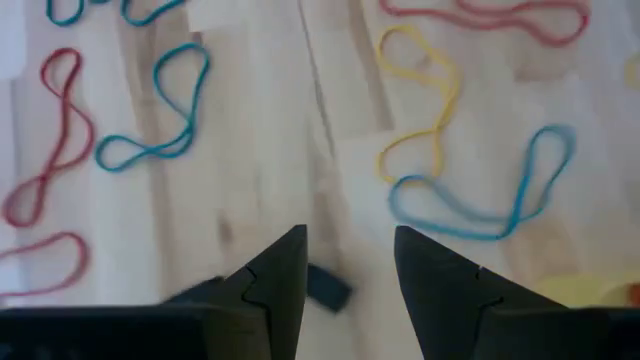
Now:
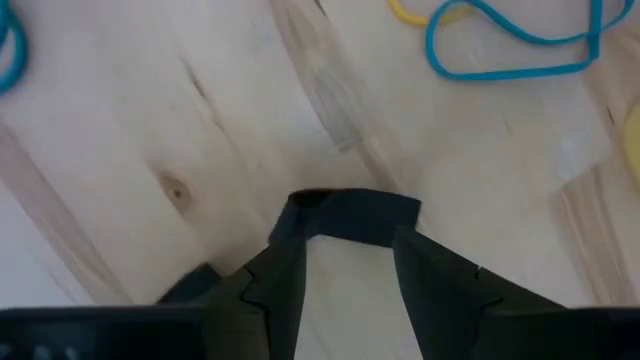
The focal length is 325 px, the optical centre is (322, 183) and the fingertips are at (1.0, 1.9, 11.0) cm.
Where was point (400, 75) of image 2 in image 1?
[371, 208]
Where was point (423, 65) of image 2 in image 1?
[386, 207]
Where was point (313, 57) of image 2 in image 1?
[321, 183]
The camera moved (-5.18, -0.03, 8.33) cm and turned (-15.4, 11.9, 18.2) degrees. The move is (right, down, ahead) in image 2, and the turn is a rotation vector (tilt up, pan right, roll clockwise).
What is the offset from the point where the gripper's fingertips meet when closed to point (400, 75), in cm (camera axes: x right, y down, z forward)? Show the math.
In image 1: (371, 208)
Lens distortion: small
With the camera's turn undone = (371, 208) rotated by (15.4, -11.9, -18.2) degrees = (296, 115)
Disparity in x = 296 - 400 = -104 px
Pixels from centre = 296 - 322 = -26 px
Depth = (focal length * move right - pixels from centre * move ahead) / disparity = (325 * (-5.18) - (-26) * 8.33) / (-104) = (-1683.5 - (-216.58)) / (-104) = -1466.92 / (-104) = 14.1 cm
Right of the camera = (x - centre x) * depth / focal length = (400 - 322) * 14.1 / 325 = 3.4 cm
Down from the camera = (y - centre y) * depth / focal length = (75 - 183) * 14.1 / 325 = -4.7 cm
Offset = (right, down, depth) - fingertips = (3.4, -4.7, 14.1) - (1.0, 1.9, 11.0) = (2.4, -6.6, 3.1) cm
Between the fingers? no
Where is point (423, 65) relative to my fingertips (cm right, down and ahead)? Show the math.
In image 1: (386, 207)
Lens distortion: small
With the camera's turn undone = (386, 207) rotated by (15.4, -11.9, -18.2) degrees = (309, 110)
Disparity in x = 309 - 423 = -114 px
Pixels from centre = 309 - 322 = -13 px
Depth = (focal length * move right - pixels from centre * move ahead) / disparity = (325 * (-5.18) - (-13) * 8.33) / (-114) = (-1683.5 - (-108.29)) / (-114) = -1575.21 / (-114) = 13.8 cm
Right of the camera = (x - centre x) * depth / focal length = (423 - 322) * 13.8 / 325 = 4.3 cm
Down from the camera = (y - centre y) * depth / focal length = (65 - 183) * 13.8 / 325 = -5.0 cm
Offset = (right, down, depth) - fingertips = (4.3, -5.0, 13.8) - (1.0, 1.9, 11.0) = (3.3, -6.9, 2.8) cm
Between the fingers? no
